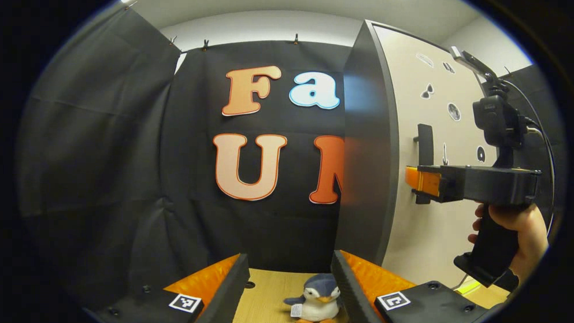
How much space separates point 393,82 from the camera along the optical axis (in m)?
0.28

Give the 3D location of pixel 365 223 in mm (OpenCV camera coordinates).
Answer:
(165, 146, 341)

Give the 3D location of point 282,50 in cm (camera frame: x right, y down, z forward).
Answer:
(-2.2, -69.2, 84.3)

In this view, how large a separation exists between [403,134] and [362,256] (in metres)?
0.29

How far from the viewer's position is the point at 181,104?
2.619 feet

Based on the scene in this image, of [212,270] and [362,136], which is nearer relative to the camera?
[212,270]

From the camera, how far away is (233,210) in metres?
0.74

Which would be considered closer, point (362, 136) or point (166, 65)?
point (362, 136)

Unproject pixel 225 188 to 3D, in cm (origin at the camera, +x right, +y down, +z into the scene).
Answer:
(-26.3, 13.0, 75.1)

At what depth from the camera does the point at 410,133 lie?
271 millimetres

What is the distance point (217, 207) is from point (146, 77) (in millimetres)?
817

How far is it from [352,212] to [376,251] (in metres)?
0.18

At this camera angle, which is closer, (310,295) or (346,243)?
(310,295)

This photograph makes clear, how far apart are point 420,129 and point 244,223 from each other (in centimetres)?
72.8

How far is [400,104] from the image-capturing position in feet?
0.91

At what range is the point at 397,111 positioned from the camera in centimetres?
27.8

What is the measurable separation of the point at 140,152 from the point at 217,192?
0.42 metres

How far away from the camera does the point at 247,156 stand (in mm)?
761

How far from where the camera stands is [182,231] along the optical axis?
2.407 ft

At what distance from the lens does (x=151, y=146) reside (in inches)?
27.15

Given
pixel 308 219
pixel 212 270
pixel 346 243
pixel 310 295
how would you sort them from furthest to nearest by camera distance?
pixel 308 219 > pixel 346 243 > pixel 310 295 > pixel 212 270

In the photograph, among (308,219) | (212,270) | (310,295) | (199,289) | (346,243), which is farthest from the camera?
(308,219)

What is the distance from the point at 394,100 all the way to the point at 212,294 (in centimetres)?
38.2
